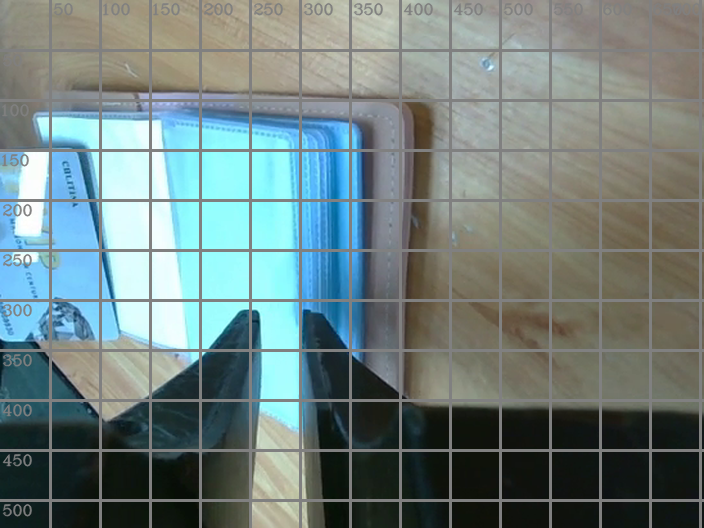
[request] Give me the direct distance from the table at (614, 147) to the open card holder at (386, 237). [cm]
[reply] 5.4
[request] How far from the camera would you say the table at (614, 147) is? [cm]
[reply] 11.3
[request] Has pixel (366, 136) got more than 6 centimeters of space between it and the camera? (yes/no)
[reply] Yes
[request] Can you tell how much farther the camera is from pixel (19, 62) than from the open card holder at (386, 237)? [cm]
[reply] 8.0
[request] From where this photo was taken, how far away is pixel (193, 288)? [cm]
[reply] 18.3
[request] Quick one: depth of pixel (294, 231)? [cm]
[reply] 14.7
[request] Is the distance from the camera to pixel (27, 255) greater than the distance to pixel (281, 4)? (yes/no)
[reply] Yes
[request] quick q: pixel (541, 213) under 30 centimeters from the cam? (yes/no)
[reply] Yes
